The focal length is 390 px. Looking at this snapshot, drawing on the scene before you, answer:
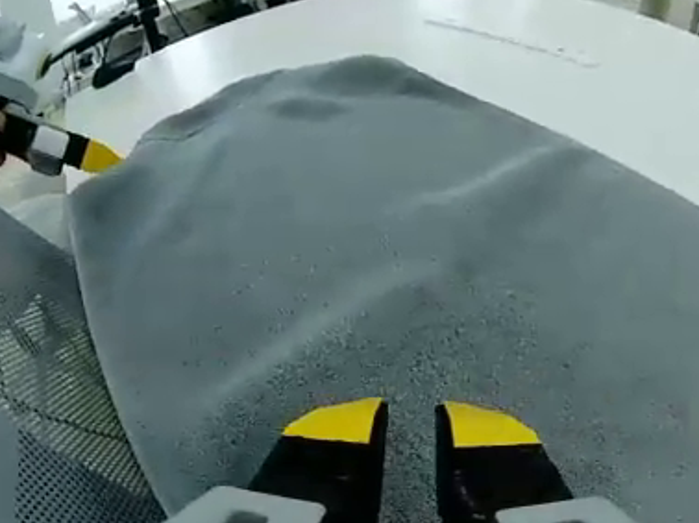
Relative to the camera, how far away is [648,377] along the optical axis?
13.5 centimetres

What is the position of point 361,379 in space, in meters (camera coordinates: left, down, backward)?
(-0.004, 0.052, -0.164)

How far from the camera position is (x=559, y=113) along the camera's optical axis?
11.78 inches

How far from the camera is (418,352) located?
16.9 cm

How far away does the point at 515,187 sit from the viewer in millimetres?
233

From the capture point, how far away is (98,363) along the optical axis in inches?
7.25

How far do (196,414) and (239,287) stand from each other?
0.246ft

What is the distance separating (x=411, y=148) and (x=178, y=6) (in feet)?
7.185

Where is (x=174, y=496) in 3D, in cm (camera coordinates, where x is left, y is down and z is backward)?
(7.8, 10.2, -13.4)

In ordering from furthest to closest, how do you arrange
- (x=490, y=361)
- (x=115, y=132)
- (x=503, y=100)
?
(x=115, y=132) > (x=503, y=100) > (x=490, y=361)

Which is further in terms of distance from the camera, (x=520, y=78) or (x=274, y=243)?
(x=520, y=78)

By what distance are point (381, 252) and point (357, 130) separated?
0.140 metres

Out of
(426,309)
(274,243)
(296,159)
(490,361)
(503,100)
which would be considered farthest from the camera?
(503,100)

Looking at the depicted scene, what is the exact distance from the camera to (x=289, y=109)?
0.350 m

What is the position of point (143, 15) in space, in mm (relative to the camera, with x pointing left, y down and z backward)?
(519, -554, -698)

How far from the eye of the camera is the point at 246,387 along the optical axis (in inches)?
6.59

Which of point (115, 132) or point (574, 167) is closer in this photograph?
point (574, 167)

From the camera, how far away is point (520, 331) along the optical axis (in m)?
0.166

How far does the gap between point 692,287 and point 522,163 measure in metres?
0.146

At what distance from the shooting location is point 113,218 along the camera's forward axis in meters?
0.272

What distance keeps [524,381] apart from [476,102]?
25.9 cm

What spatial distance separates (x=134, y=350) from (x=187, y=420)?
0.057 m

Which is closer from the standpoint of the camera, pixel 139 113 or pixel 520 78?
pixel 520 78
